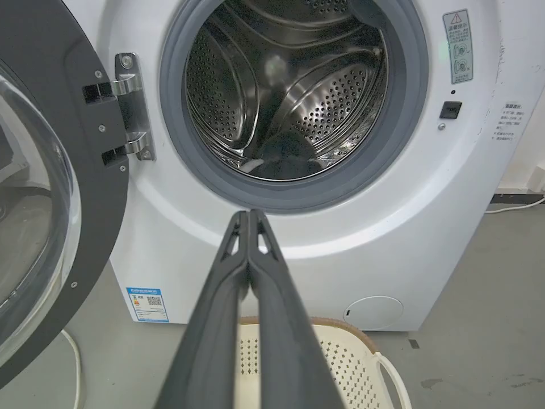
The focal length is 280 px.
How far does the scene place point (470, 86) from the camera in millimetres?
356

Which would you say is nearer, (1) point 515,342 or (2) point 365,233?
(2) point 365,233

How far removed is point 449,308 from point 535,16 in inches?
24.43

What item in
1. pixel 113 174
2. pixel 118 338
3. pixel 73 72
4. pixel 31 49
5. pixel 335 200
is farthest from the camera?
pixel 118 338

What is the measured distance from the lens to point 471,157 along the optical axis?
387 millimetres

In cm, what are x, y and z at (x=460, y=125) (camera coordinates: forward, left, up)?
(38.2, -24.8, 10.4)

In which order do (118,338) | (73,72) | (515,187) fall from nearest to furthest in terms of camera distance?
(73,72) < (118,338) < (515,187)

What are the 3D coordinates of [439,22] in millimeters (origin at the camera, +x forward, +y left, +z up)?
(317, -188, 206)

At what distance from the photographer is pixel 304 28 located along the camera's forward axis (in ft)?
2.039

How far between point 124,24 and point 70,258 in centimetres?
27.1

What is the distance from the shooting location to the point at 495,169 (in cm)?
39.8

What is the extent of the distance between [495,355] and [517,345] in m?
0.068

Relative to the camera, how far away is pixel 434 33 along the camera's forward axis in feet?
1.061

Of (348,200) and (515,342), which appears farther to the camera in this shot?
(515,342)

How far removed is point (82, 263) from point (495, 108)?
1.780 ft

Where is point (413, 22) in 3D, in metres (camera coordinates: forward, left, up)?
(0.313, -0.157, 0.204)

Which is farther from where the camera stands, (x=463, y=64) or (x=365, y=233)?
(x=365, y=233)

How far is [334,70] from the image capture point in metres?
0.677

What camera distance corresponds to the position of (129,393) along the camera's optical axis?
0.495 metres

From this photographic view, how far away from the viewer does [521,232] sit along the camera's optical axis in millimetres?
951

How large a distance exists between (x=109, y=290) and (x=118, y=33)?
608 millimetres

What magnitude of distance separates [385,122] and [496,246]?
753 mm

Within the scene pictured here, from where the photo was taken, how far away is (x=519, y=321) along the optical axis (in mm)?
678
